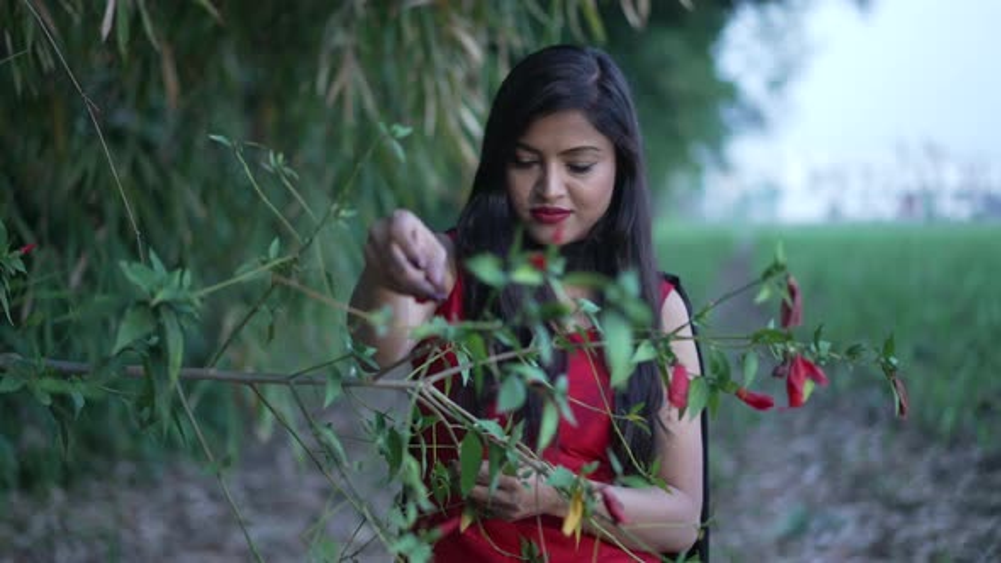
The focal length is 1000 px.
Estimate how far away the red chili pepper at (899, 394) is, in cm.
101.7
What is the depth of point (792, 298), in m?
0.986
